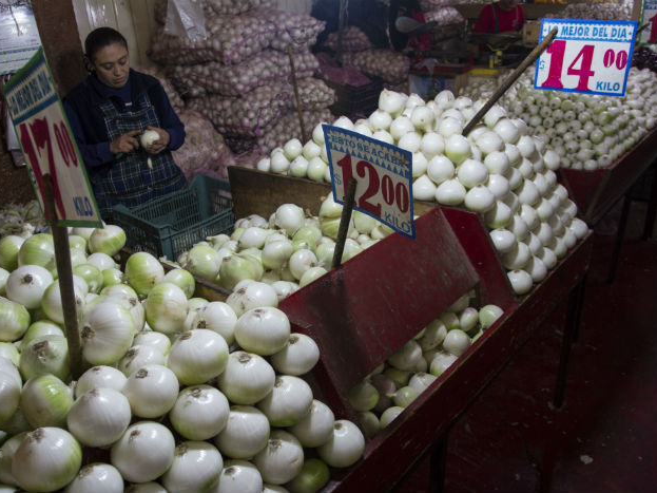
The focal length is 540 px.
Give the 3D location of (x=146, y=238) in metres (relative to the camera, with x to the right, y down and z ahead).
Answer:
(-0.79, -0.04, 2.32)

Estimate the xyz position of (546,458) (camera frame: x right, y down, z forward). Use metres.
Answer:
(1.11, 1.08, 2.78)

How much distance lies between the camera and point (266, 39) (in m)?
4.84

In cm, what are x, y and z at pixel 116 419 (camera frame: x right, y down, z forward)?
(-41, 33, 103)

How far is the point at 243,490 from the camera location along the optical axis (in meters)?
1.15

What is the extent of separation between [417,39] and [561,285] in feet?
17.3

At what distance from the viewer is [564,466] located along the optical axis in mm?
2791

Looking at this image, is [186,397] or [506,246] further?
[506,246]

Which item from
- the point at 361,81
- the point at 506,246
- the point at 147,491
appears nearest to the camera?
the point at 147,491

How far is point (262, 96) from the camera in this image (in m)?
4.75

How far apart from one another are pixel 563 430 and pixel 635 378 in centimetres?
79

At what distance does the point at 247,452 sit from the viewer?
1189 mm

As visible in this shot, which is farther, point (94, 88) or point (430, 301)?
point (94, 88)

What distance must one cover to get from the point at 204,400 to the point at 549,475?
218 cm

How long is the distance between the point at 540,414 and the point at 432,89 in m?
4.47

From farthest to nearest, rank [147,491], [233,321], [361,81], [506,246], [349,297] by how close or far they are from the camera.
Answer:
1. [361,81]
2. [506,246]
3. [349,297]
4. [233,321]
5. [147,491]

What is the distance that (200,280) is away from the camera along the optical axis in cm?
172

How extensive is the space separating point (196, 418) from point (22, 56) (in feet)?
10.6

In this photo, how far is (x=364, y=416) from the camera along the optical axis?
167 cm

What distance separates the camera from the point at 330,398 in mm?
1427

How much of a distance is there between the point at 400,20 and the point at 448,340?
19.1ft

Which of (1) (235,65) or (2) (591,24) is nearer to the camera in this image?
(2) (591,24)

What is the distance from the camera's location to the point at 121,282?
167cm
